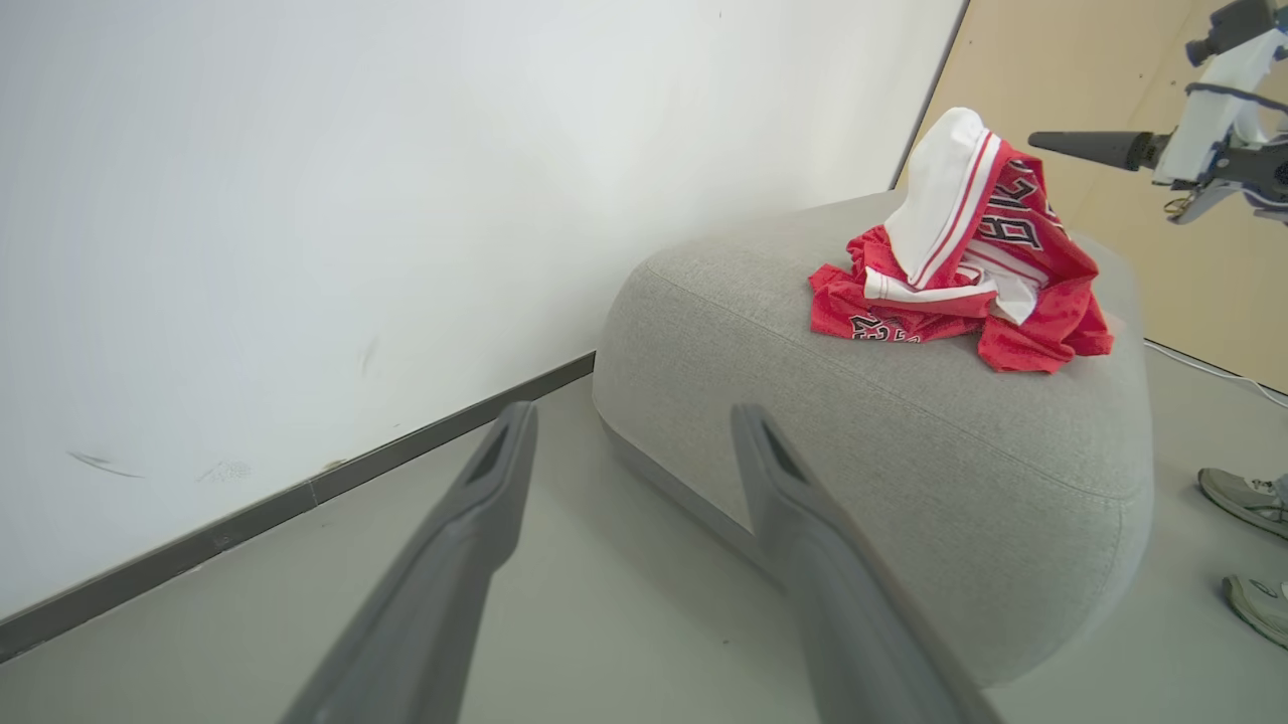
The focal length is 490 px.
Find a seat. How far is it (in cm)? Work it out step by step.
Location: (906, 454)
Endpoints: (654, 255), (1151, 525)
Apparent span = √((1151 - 654)² + (525 - 255)²) = 566 px
Real span ≈ 50.8 cm
Distance = focal length × real span / apparent span = 490 × 50.8 / 566 = 44.0 cm
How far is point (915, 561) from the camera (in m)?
0.411
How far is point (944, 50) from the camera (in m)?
1.550
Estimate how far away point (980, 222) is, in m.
0.402
